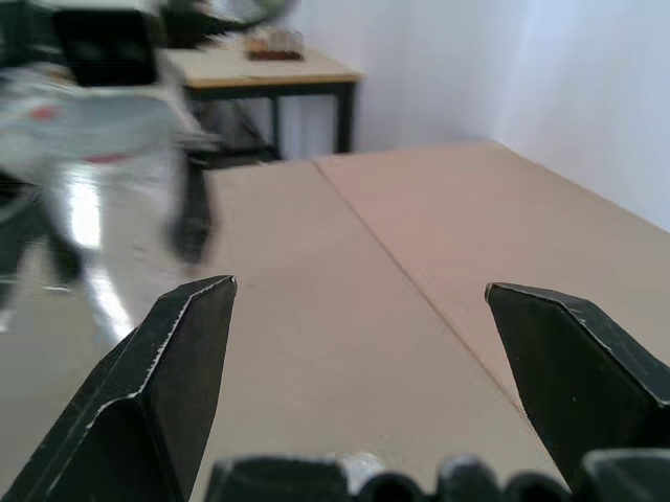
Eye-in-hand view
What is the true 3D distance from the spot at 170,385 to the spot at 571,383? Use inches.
2.7 in
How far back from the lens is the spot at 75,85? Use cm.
17.5 cm
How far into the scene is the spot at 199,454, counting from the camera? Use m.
0.074 m
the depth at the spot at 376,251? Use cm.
49.7 cm
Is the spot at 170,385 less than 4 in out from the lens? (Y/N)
Y
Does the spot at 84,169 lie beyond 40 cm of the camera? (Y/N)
N
